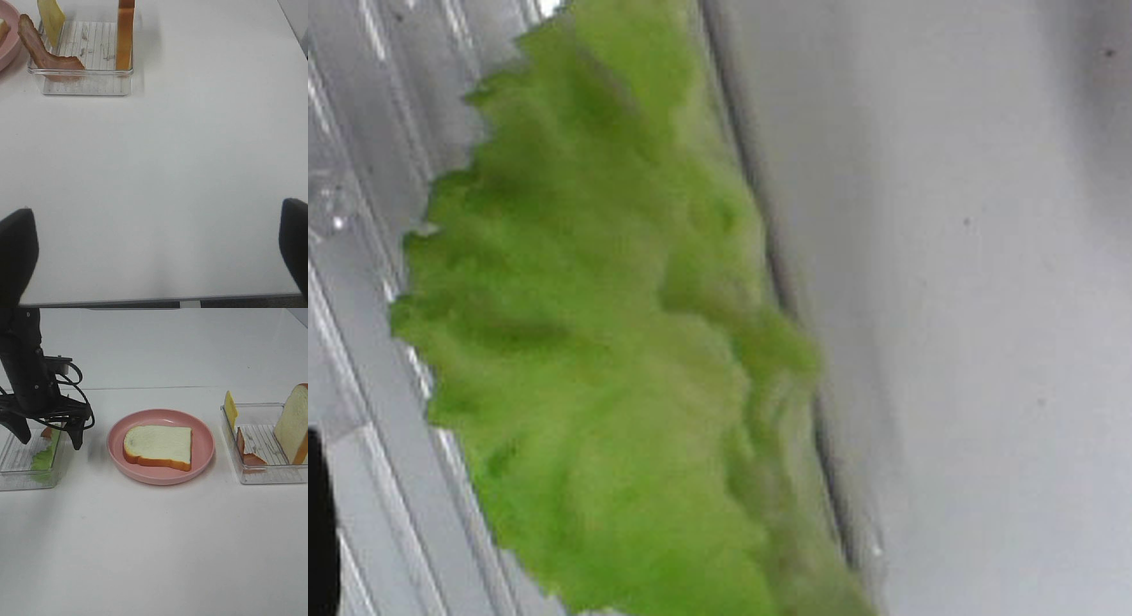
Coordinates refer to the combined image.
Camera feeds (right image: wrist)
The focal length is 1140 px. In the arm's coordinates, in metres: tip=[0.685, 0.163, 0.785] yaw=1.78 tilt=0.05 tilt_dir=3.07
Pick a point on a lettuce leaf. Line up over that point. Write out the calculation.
Lettuce leaf: at (636, 395)
Spot straight below the gripper: (744, 300)
Offset right in the picture ~ -0.015 m
Offset up in the picture ~ -0.010 m
Picture right, in the arm's axes = (cos(yaw), sin(yaw)) = (cos(1.78), sin(1.78)) = (-0.208, 0.978)
Picture up, in the arm's axes = (-sin(yaw), cos(yaw)) = (-0.978, -0.208)
Move = offset right * picture right + offset up * picture up = -0.015 * (-0.208, 0.978) + (-0.010) * (-0.978, -0.208) = (0.013, -0.013) m
Target = tip + move = (0.685, 0.163) + (0.013, -0.013) = (0.698, 0.150) m
Distance to move = sqrt(0.013**2 + (-0.013)**2) = 0.018 m
Lined up to begin with (within 0.02 m)? 0.018 < 0.02, so yes
